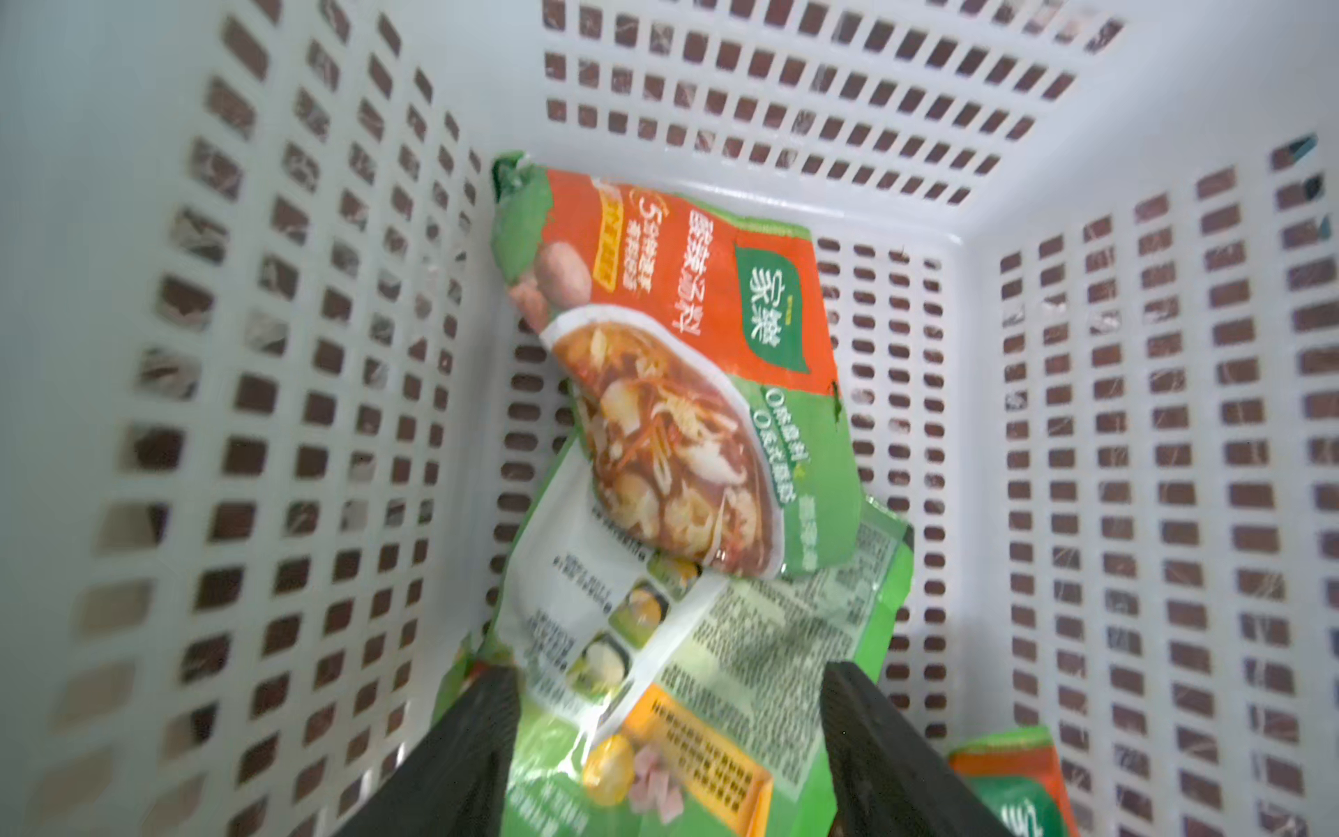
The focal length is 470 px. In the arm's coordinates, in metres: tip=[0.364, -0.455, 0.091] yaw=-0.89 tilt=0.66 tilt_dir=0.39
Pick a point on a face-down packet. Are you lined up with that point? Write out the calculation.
Face-down packet: at (651, 651)
Going straight down, the gripper lands at: (636, 626)
Offset right in the image ≈ 0.005 m
Offset up in the image ≈ -0.008 m
Image right, in the arm's axes = (cos(yaw), sin(yaw)) = (cos(-0.89), sin(-0.89)) = (0.629, -0.777)
Image up, in the arm's axes = (-sin(yaw), cos(yaw)) = (0.777, 0.629)
Move = offset right × image right + offset up × image up = 0.005 × (0.629, -0.777) + (-0.008) × (0.777, 0.629) = (-0.003, -0.009) m
Goal = tip + move = (0.364, -0.455) + (-0.003, -0.009) = (0.361, -0.464) m
Distance to move = √((-0.003)² + (-0.009)²) = 0.009 m
Lined up (within 0.02 m)? 0.009 < 0.02, so yes
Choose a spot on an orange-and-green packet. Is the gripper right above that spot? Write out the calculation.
Orange-and-green packet: at (674, 377)
Going straight down, the gripper lands at: (636, 626)
Offset right in the image ≈ 0.010 m
Offset up in the image ≈ 0.070 m
Image right, in the arm's axes = (cos(yaw), sin(yaw)) = (cos(-0.89), sin(-0.89)) = (0.629, -0.777)
Image up, in the arm's axes = (-sin(yaw), cos(yaw)) = (0.777, 0.629)
Move = offset right × image right + offset up × image up = 0.010 × (0.629, -0.777) + 0.070 × (0.777, 0.629) = (0.061, 0.036) m
Goal = tip + move = (0.364, -0.455) + (0.061, 0.036) = (0.425, -0.419) m
Distance to move = √(0.061² + 0.036²) = 0.071 m
Lined up (within 0.02 m)? 0.071 ≥ 0.02, so no
